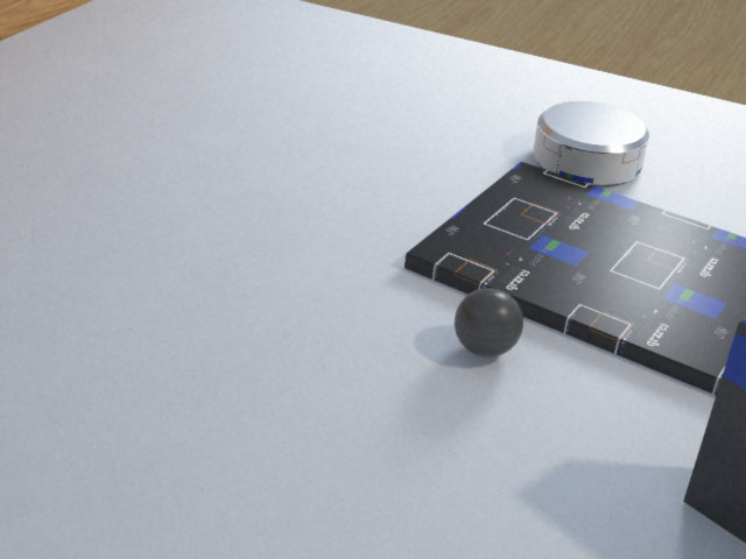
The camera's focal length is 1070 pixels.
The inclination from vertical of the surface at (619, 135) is 90 degrees.
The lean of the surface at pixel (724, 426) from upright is 0 degrees.
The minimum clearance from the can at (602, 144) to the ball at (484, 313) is 204 millimeters.
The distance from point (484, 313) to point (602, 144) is 244 millimeters.
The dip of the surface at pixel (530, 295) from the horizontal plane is 1 degree.
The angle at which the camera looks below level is 34 degrees.
